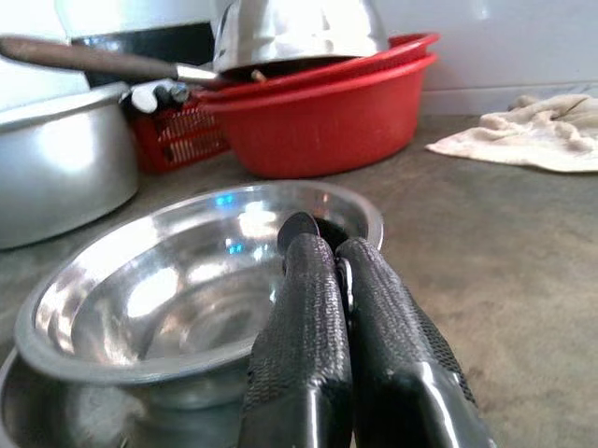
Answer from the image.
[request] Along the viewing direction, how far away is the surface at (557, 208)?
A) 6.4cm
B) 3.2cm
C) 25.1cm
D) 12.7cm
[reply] C
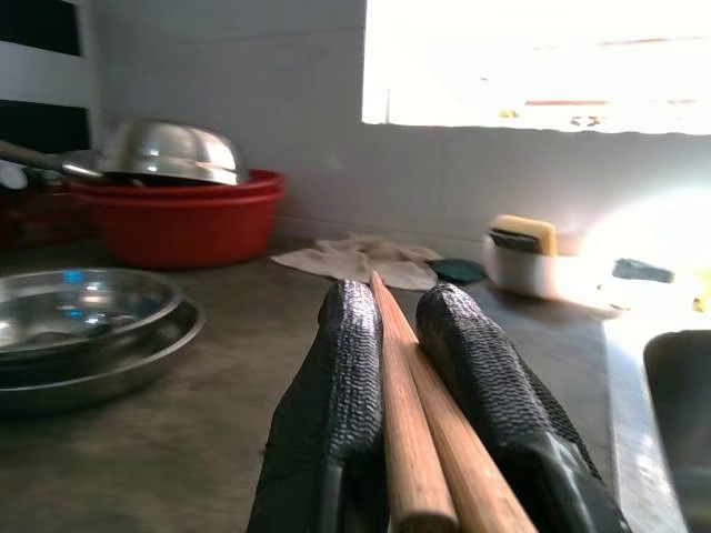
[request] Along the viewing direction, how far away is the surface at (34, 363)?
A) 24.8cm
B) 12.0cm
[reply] A
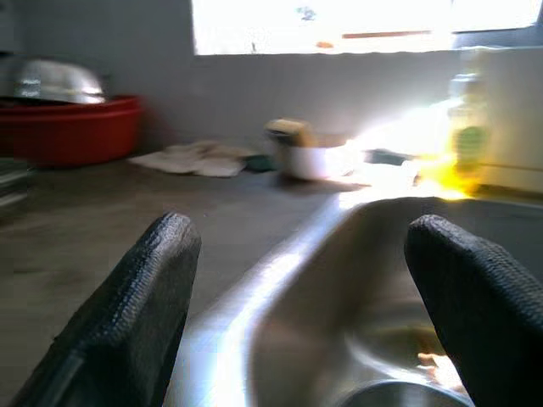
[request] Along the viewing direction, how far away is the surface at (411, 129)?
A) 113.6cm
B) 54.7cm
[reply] B
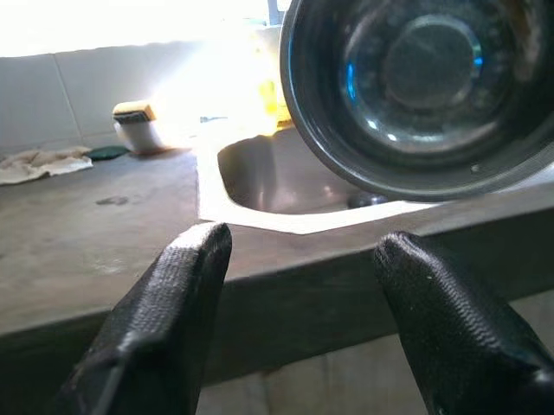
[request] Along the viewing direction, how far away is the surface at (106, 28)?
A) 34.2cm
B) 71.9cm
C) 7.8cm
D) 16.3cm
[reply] B
